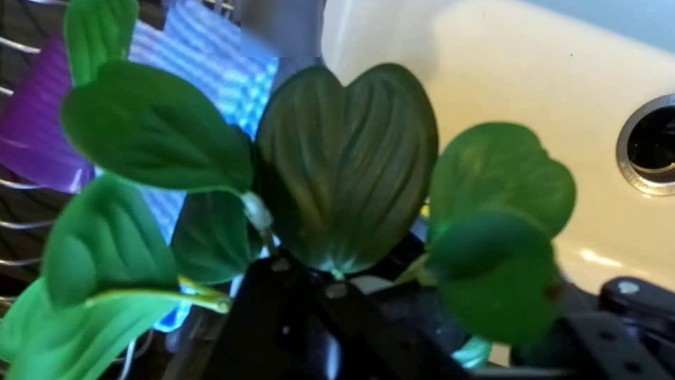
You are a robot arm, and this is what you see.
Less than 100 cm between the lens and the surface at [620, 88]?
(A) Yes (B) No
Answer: A
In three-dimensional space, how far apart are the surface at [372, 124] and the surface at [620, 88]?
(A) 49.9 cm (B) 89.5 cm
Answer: A
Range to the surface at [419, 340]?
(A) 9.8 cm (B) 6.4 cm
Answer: A
